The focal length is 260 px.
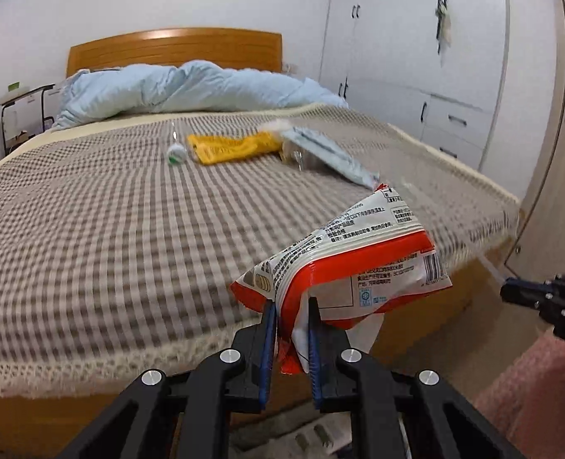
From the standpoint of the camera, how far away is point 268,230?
228 millimetres

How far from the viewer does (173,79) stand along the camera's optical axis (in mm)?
878

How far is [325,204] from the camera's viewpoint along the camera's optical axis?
0.28 meters

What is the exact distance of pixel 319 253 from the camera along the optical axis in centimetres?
11.5

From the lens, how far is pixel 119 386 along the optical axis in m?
0.14

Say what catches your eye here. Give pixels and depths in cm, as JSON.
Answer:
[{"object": "small bottle", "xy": [177, 154], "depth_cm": 35.0}, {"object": "red-and-white snack wrapper", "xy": [346, 263], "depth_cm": 10.7}]

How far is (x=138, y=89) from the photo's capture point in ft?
2.88

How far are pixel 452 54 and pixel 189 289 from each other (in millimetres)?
1627

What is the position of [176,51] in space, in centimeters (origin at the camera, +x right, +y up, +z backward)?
(-80.8, 136.3, -148.1)

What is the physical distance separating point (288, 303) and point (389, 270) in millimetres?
48

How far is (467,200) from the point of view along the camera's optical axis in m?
0.40

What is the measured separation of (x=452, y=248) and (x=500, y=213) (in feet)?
0.83

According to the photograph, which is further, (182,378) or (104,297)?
(104,297)

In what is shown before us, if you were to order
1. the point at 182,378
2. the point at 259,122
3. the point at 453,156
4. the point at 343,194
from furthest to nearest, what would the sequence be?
the point at 453,156 → the point at 259,122 → the point at 343,194 → the point at 182,378

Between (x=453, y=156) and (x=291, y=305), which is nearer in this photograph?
(x=291, y=305)

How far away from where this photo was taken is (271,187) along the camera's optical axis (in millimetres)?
304

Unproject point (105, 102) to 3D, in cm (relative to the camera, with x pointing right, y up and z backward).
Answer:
(-80.2, 58.7, -85.3)

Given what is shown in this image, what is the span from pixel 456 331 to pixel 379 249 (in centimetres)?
83.1
